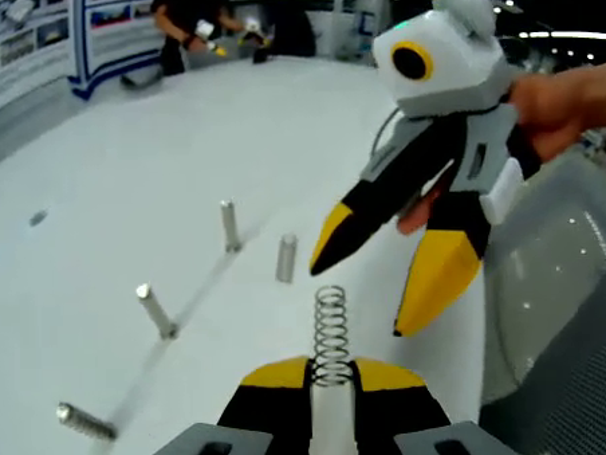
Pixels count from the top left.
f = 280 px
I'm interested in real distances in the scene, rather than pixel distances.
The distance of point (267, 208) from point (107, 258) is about 20 cm.
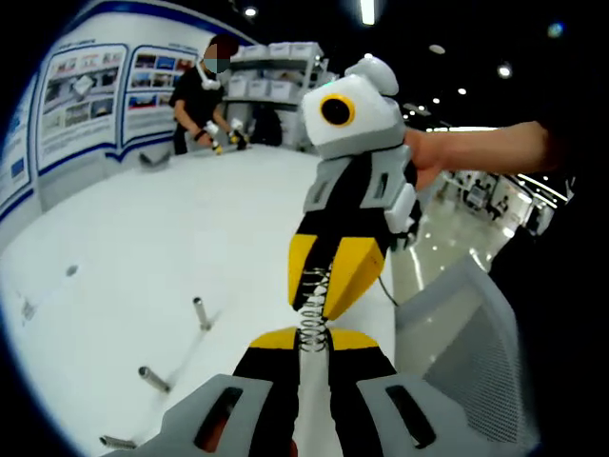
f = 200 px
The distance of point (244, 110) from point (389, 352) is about 343 cm.
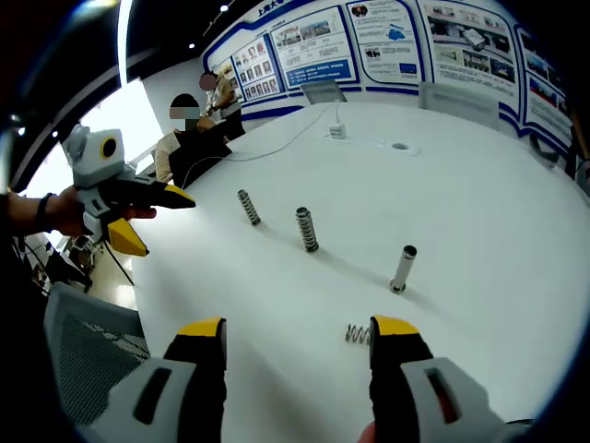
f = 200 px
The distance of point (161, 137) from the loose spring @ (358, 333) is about 461 cm.
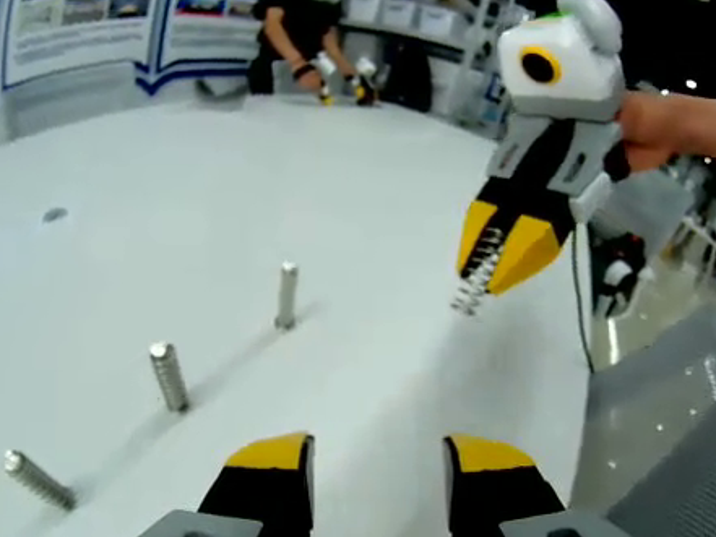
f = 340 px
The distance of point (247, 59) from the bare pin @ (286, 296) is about 260 cm.
